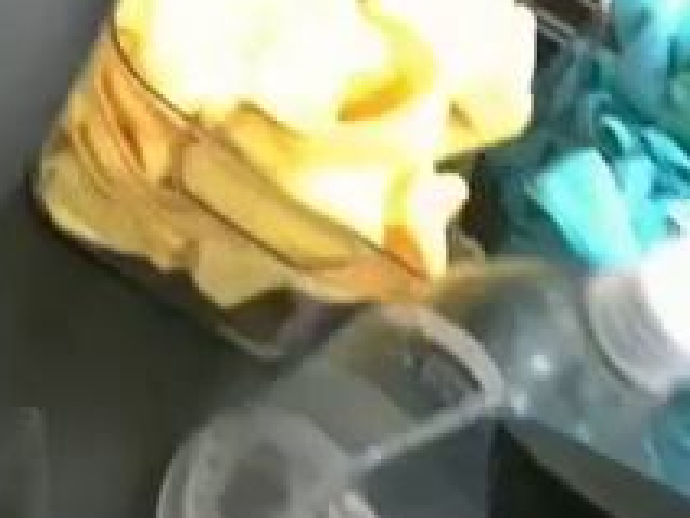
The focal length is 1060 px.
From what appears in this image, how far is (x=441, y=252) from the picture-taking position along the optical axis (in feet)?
1.284

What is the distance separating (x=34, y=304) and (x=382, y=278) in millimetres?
137

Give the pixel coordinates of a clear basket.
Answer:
(222,281)

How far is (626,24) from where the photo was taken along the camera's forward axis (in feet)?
1.850

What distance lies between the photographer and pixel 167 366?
0.434m

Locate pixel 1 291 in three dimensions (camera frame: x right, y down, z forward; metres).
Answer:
(-0.135, 0.013, 0.402)

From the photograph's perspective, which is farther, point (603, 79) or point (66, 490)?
point (603, 79)

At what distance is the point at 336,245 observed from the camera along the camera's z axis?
0.388 meters

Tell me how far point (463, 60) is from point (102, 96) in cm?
13.1

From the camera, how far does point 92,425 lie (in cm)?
40.1

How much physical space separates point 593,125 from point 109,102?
0.878 ft

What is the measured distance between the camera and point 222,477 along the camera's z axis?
36.6cm

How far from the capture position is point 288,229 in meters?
0.388

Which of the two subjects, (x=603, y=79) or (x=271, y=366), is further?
(x=603, y=79)

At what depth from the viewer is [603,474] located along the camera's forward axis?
0.312 ft

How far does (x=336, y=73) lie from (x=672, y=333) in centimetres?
16.0

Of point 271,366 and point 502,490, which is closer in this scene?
point 502,490

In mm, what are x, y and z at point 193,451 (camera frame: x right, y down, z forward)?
(-58, 72, 395)
